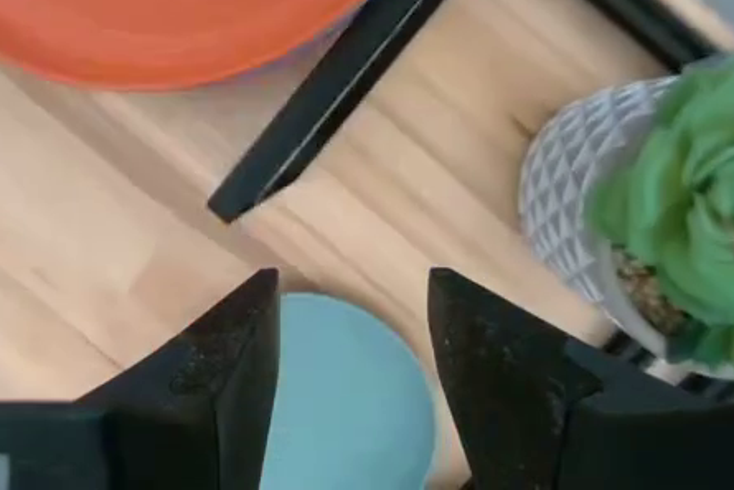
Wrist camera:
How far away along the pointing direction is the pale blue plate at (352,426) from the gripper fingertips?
It's 7.9 inches.
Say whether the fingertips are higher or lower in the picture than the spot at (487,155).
The fingertips are lower in the picture.
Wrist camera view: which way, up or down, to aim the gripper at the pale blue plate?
Head down to aim at the pale blue plate.
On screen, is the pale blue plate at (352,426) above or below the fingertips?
The pale blue plate at (352,426) appears below the fingertips in the photo.
